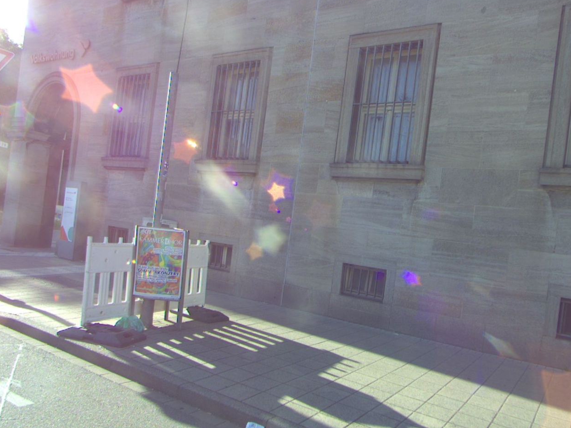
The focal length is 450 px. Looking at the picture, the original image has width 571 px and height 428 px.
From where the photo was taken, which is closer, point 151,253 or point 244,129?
point 151,253

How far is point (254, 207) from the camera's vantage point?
8976 mm

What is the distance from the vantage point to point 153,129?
1099cm

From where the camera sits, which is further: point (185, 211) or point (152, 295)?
point (185, 211)

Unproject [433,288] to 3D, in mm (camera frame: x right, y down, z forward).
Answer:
(2273, 1091, 6724)

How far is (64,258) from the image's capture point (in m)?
11.9

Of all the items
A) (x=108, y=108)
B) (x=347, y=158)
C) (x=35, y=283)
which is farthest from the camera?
(x=108, y=108)

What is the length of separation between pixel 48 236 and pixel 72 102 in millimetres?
4264

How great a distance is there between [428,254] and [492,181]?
4.55 feet

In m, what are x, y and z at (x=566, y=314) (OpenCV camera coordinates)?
(3.79, 1.30, 5.76)

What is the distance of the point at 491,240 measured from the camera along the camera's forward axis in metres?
6.29

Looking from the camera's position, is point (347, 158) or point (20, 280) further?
point (20, 280)

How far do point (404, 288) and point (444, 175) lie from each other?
1.81m

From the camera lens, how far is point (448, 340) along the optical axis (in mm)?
6476

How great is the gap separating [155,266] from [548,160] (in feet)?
17.8

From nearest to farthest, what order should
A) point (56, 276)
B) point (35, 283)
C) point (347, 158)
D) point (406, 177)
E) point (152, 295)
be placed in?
point (152, 295)
point (406, 177)
point (347, 158)
point (35, 283)
point (56, 276)

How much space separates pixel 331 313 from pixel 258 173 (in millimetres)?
3021

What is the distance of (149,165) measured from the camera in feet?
35.9

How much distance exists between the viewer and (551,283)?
5807mm

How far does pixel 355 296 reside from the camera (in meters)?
7.65

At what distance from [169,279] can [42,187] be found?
10887 mm

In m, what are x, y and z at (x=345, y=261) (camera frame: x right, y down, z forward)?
(1.04, 0.79, 7.67)

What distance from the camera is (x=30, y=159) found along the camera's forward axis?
14541 millimetres
